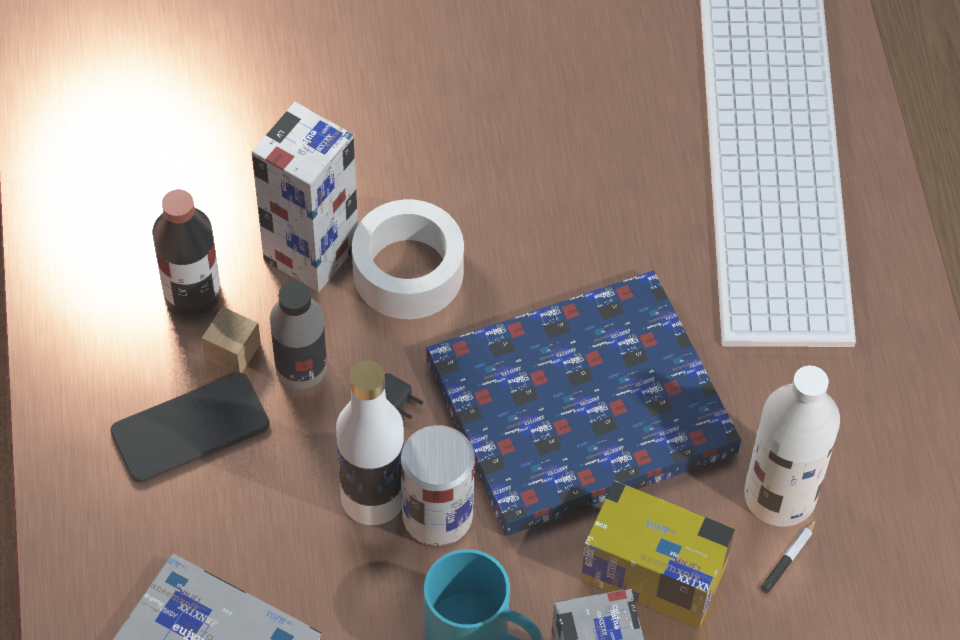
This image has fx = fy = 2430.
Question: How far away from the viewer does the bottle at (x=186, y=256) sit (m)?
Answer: About 2.30 metres from the camera.

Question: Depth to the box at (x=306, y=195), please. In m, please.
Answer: That's 2.26 metres.

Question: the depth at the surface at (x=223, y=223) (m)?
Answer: Estimated at 2.45 metres.

